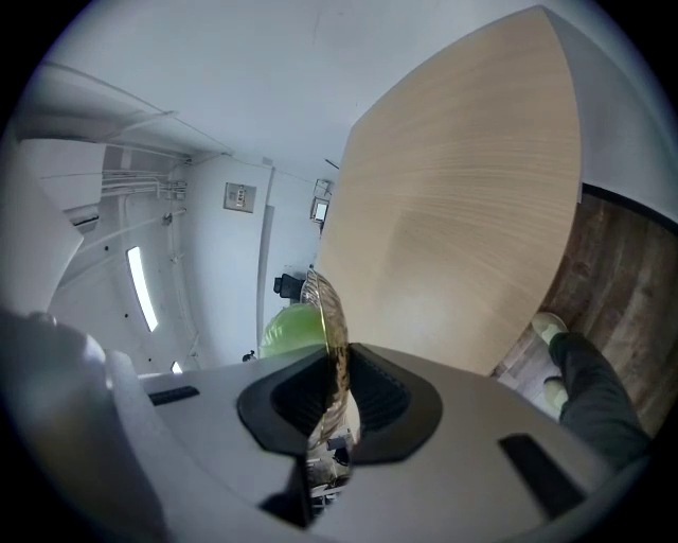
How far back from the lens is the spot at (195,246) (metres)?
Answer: 2.357 m
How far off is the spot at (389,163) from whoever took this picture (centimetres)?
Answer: 36.3 cm
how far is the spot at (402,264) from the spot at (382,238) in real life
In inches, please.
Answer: 3.8 in
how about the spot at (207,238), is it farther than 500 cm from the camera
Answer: nope
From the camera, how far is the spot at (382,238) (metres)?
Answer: 0.356 m
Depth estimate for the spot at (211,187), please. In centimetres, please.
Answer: 207.0 cm
